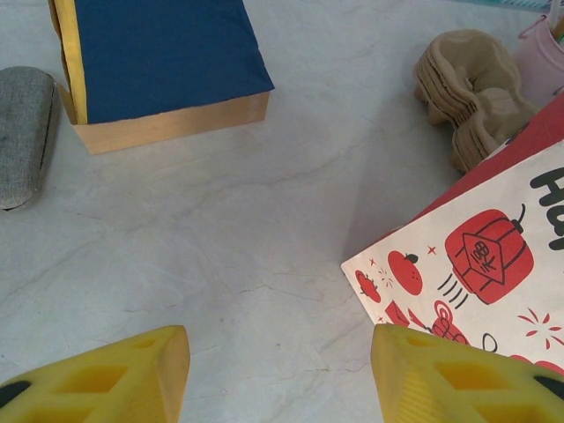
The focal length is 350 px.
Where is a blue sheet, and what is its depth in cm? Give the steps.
Pixel: (171, 55)
Endpoints: (83, 62), (257, 42)
Size in the image = √((257 - 83)² + (62 - 42)²) = 175 px
True size ≈ 19.8 cm
Depth = focal length · true size / size in the image = 350 · 19.8 / 175 = 39.6 cm
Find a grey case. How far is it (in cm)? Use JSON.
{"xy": [30, 103], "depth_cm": 35.1}
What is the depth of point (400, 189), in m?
0.429
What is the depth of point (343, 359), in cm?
34.7
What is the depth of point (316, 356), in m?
0.344
